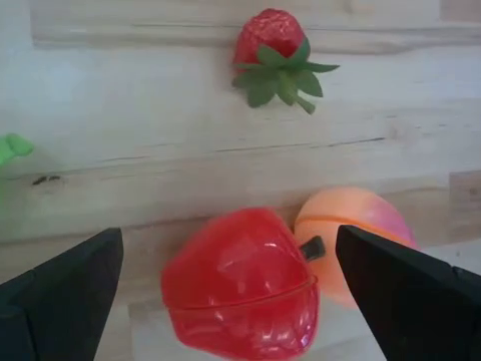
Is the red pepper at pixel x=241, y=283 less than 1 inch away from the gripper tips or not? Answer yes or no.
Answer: yes
